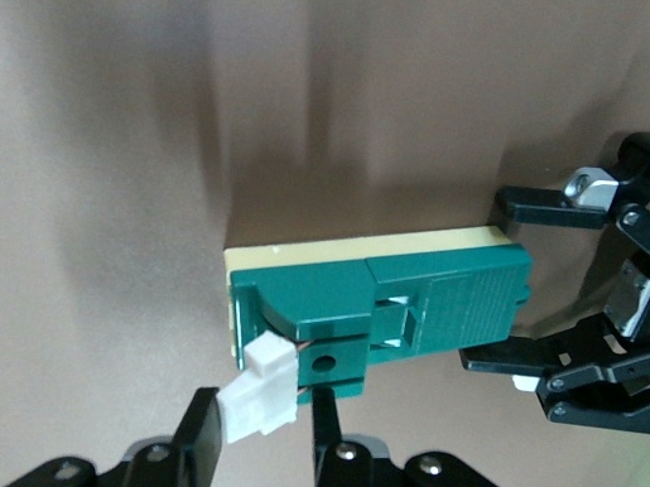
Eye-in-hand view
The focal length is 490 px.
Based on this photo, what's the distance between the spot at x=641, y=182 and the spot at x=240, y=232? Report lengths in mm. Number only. 152
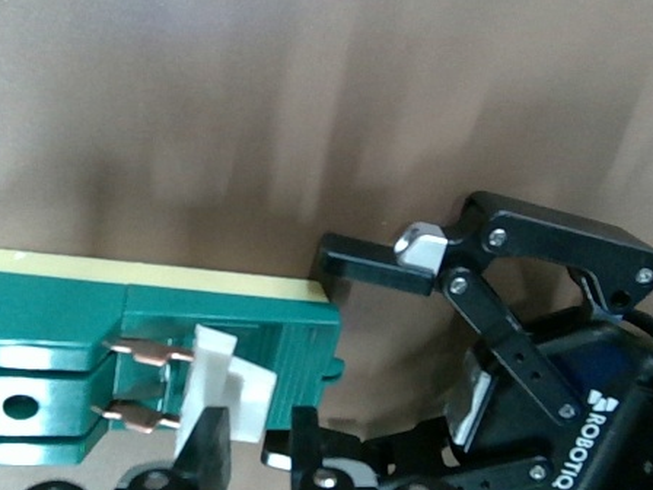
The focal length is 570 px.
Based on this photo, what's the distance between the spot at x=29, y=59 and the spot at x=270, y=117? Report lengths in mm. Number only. 70
